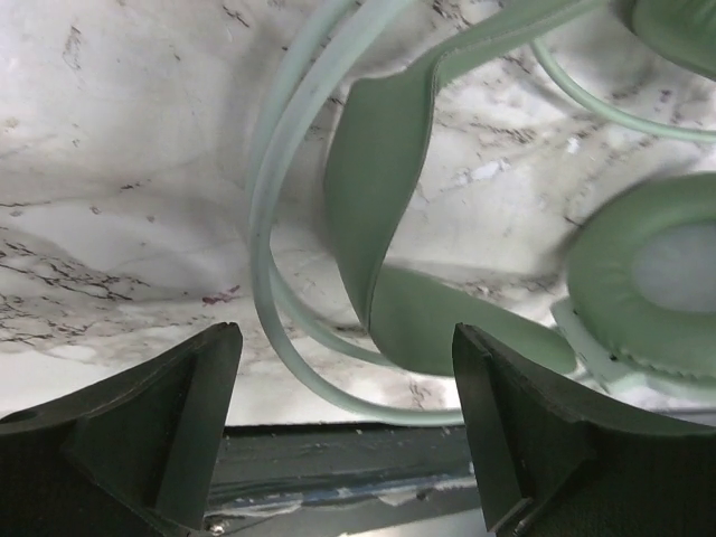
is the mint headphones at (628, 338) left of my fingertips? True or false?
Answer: False
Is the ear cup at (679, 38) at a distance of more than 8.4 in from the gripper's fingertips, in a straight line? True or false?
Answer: False
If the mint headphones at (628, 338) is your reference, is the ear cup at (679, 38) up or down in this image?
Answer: Up
